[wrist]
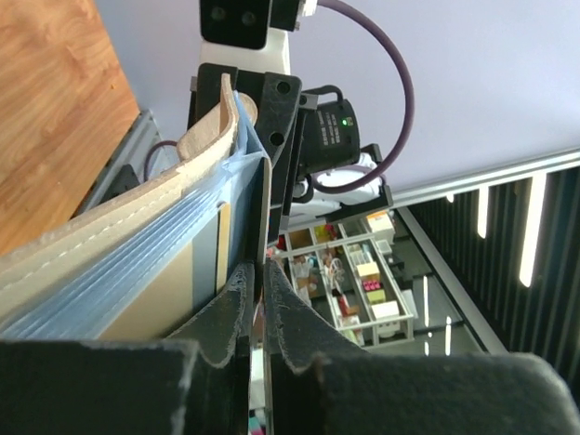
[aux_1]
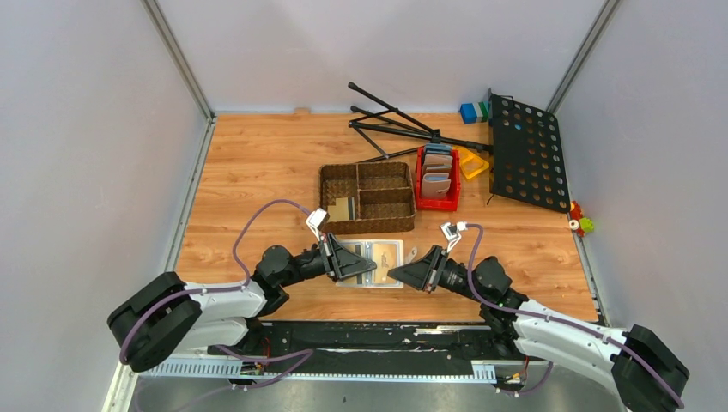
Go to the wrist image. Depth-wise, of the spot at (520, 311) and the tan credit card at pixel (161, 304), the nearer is the tan credit card at pixel (161, 304).
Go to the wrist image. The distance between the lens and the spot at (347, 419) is 34 mm.
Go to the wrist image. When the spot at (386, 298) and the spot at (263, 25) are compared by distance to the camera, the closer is the spot at (263, 25).
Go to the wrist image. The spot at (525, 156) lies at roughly 848 mm from the camera.
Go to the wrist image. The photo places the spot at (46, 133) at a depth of 368 mm.
